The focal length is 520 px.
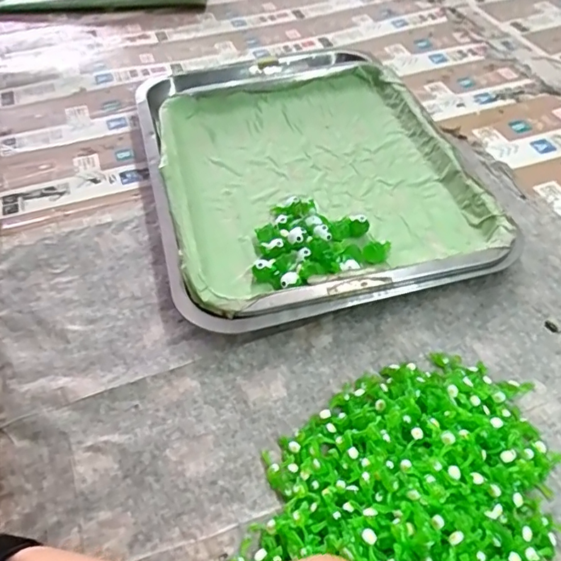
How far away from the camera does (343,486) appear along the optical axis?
0.912 feet

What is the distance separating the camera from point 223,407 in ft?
1.07

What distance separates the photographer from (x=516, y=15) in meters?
0.68

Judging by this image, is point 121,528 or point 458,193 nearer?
point 121,528

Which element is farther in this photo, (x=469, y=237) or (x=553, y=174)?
(x=553, y=174)

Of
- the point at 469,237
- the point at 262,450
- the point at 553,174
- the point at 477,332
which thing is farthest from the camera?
the point at 553,174

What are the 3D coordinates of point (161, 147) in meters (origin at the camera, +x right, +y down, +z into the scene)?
(-0.105, -0.117, 0.459)

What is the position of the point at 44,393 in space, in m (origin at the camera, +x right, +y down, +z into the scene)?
(-0.149, 0.071, 0.329)

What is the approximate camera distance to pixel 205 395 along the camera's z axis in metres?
0.33

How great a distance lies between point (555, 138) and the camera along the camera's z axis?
0.51m

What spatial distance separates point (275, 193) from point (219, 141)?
0.10 metres

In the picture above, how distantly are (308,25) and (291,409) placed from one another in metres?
0.55

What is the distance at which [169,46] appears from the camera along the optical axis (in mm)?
674

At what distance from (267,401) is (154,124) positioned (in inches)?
12.04

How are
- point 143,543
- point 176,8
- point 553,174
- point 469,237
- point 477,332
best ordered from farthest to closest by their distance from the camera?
1. point 176,8
2. point 553,174
3. point 469,237
4. point 477,332
5. point 143,543

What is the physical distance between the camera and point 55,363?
13.66 inches

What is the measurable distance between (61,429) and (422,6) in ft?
2.23

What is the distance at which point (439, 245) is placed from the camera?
0.40m

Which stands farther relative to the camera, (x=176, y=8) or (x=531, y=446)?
(x=176, y=8)

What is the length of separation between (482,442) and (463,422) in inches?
0.59

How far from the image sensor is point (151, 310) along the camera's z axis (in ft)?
1.24

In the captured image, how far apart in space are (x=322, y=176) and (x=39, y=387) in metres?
0.28

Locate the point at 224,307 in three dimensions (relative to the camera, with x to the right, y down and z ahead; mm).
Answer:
(-37, 18, 343)
